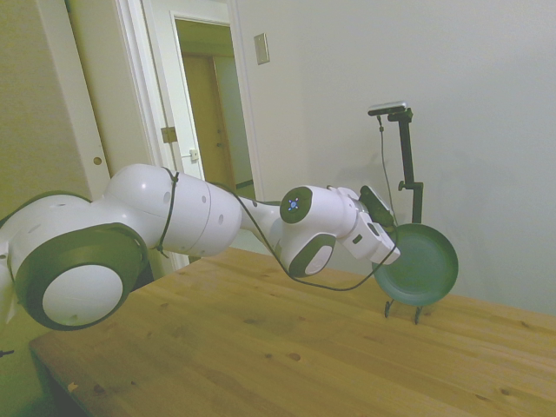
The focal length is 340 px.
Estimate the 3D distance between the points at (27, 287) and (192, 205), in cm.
18.6
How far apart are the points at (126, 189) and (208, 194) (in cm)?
10.3
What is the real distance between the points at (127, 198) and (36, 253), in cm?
10.4
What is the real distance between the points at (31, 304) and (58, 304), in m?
0.022
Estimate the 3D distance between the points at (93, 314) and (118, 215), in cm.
10.9
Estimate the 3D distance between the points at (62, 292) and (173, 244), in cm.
14.2
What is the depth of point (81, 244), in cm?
32.3
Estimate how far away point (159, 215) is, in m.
0.402
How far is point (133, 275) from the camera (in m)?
0.363
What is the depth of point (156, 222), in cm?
40.3
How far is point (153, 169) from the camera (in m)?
0.419
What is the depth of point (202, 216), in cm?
43.6
